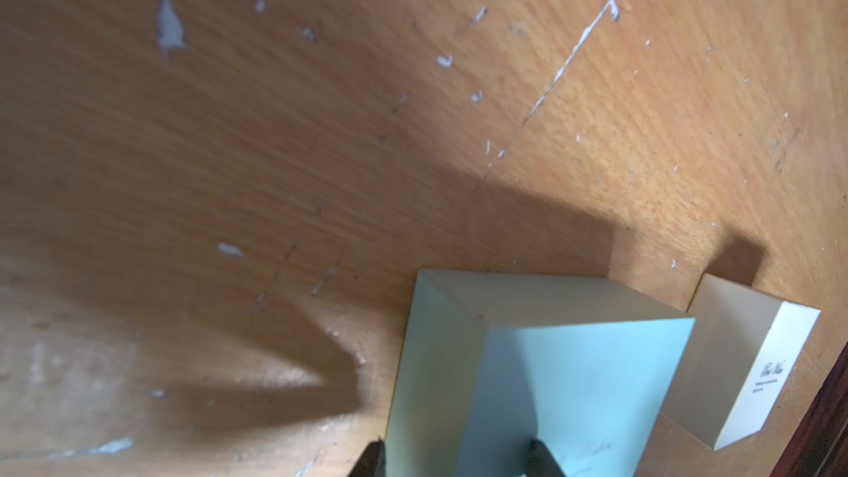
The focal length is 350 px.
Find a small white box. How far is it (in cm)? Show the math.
Pixel: (749, 364)
Edge pixels: (697, 439), (762, 293)
Apparent size = sqrt((762 - 697)^2 + (439 - 293)^2) = 160 px
Actual size ≈ 8.1 cm
Distance = focal length * actual size / apparent size = 350 * 8.1 / 160 = 17.7 cm
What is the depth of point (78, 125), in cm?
5.9
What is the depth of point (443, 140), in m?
0.093
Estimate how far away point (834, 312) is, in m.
0.394
